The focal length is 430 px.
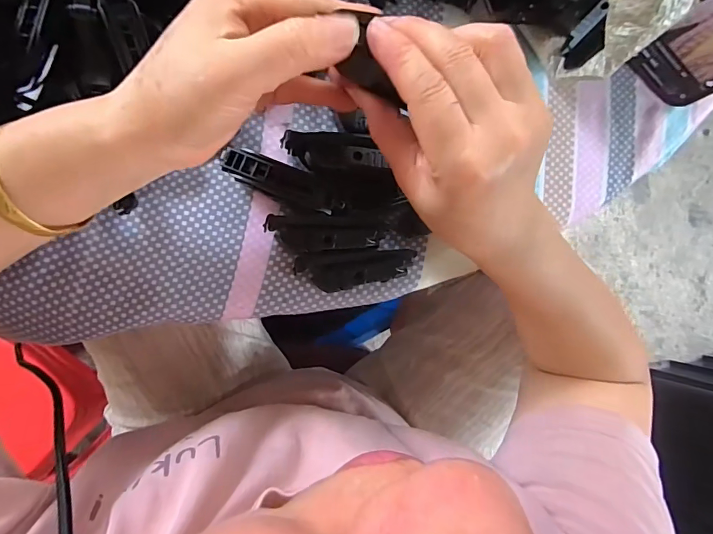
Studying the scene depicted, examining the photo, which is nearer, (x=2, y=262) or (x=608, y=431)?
(x=2, y=262)

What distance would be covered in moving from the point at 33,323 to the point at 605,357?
388 millimetres

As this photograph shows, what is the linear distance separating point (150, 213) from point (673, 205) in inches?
59.95

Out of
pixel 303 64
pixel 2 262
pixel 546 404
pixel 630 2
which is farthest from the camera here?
pixel 546 404

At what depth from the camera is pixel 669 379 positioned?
3.677 feet

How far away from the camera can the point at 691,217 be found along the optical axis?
4.405ft

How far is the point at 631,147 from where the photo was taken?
1.114 ft

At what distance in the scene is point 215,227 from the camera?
28.1 cm

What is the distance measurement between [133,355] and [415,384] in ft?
0.907

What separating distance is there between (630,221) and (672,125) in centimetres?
110.0

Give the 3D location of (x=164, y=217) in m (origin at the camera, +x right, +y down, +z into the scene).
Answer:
(-0.123, -0.032, 0.275)

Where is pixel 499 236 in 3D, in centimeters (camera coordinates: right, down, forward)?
(7.6, -1.6, 22.6)

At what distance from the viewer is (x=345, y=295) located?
296mm

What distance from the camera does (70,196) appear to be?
7.68 inches

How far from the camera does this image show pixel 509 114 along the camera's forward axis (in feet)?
0.600

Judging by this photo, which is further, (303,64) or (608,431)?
(608,431)

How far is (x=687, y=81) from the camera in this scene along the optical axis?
32.9 centimetres

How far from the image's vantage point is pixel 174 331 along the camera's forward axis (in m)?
0.368

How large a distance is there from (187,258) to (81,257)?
0.204 feet

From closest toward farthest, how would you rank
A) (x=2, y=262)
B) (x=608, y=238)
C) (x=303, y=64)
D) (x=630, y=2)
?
(x=303, y=64)
(x=2, y=262)
(x=630, y=2)
(x=608, y=238)

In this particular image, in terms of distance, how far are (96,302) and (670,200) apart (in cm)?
155.0

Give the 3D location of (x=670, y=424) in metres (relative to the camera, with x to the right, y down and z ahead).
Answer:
(0.800, 0.402, 1.093)

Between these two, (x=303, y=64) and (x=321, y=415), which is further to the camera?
(x=321, y=415)
